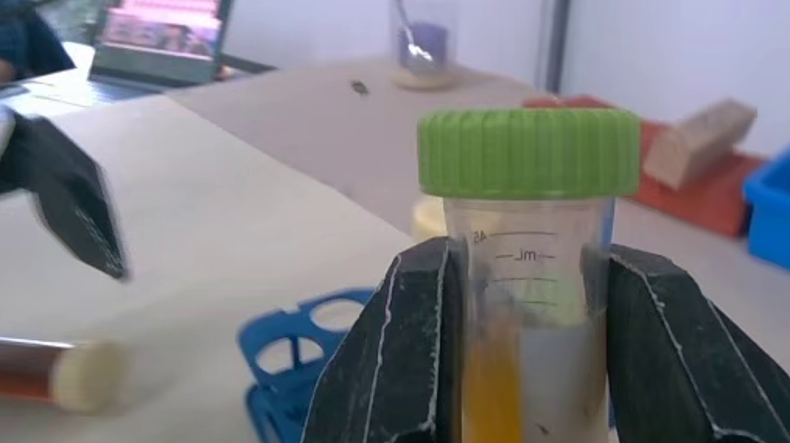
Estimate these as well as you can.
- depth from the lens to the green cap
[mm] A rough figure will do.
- approximately 80 mm
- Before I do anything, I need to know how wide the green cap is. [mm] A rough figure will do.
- approximately 12 mm
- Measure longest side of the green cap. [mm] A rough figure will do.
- approximately 31 mm
